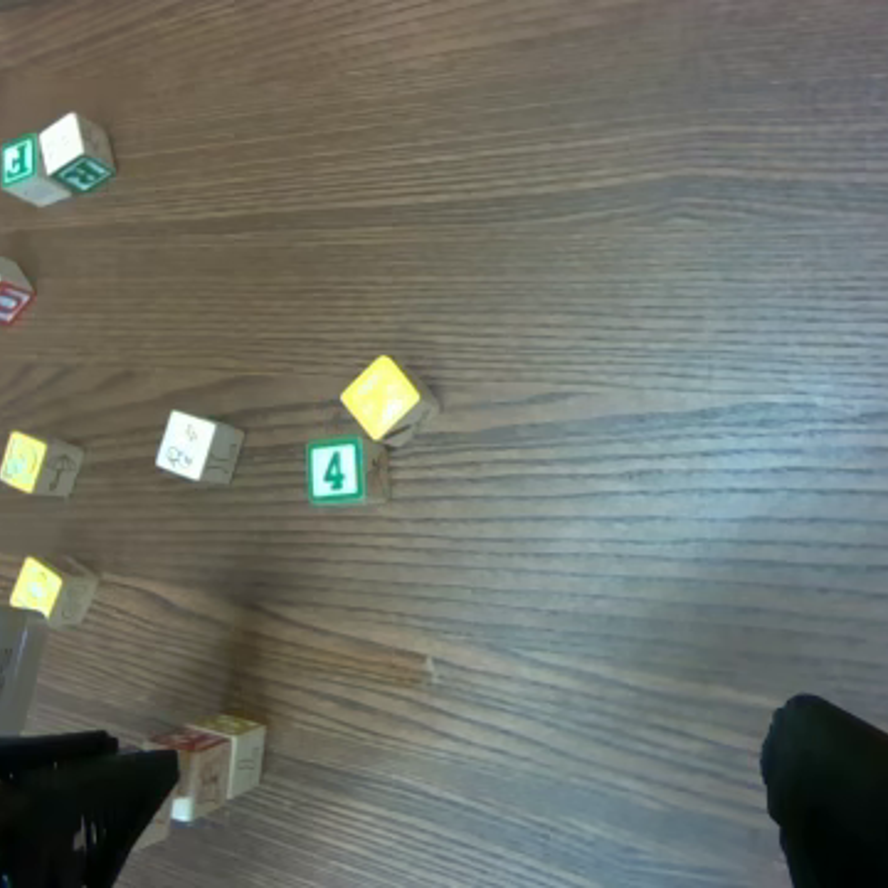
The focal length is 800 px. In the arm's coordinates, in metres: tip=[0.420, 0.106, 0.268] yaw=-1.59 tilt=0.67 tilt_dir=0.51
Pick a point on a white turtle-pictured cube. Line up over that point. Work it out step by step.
White turtle-pictured cube: pixel (198, 455)
Going straight down, the gripper lands at: (624, 600)
Error right in the picture ≈ -0.205 m
Error up in the picture ≈ 0.070 m
Picture right, in the arm's axes = (cos(yaw), sin(yaw)) = (cos(-1.59), sin(-1.59)) = (-0.019, -1.000)
Picture up, in the arm's axes = (-sin(yaw), cos(yaw)) = (1.000, -0.019)
Move = error right × picture right + error up × picture up = -0.205 × (-0.019, -1.000) + 0.070 × (1.000, -0.019) = (0.074, 0.204) m
Goal = tip + move = (0.420, 0.106) + (0.074, 0.204) = (0.494, 0.310) m
Distance to move = √(0.074² + 0.204²) = 0.217 m
Lined up before moving (within 0.02 m)? 0.217 ≥ 0.02, so no
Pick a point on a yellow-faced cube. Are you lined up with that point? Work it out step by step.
Yellow-faced cube: pixel (388, 403)
Going straight down, the gripper lands at: (624, 600)
Error right in the picture ≈ -0.100 m
Error up in the picture ≈ 0.089 m
Picture right, in the arm's axes = (cos(yaw), sin(yaw)) = (cos(-1.59), sin(-1.59)) = (-0.019, -1.000)
Picture up, in the arm's axes = (-sin(yaw), cos(yaw)) = (1.000, -0.019)
Move = error right × picture right + error up × picture up = -0.100 × (-0.019, -1.000) + 0.089 × (1.000, -0.019) = (0.091, 0.098) m
Goal = tip + move = (0.420, 0.106) + (0.091, 0.098) = (0.511, 0.204) m
Distance to move = √(0.091² + 0.098²) = 0.134 m
Lined up (within 0.02 m)? 0.134 ≥ 0.02, so no
